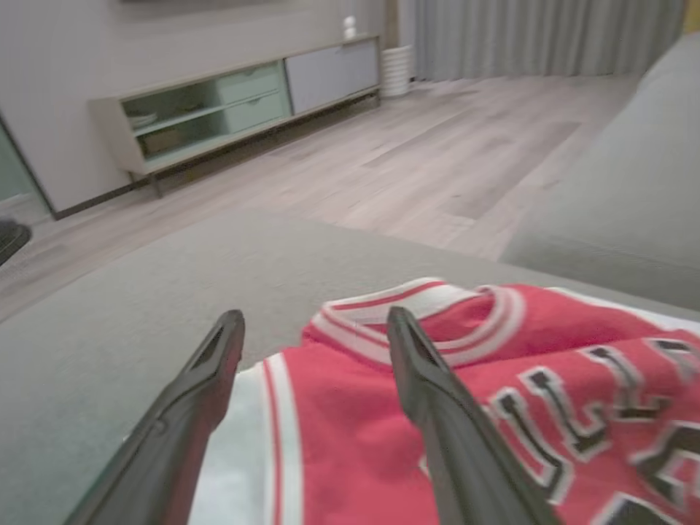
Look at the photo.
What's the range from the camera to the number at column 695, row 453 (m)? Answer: About 0.153 m
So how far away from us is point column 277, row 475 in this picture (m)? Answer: About 0.163 m
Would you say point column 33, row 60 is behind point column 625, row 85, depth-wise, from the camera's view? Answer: Nope
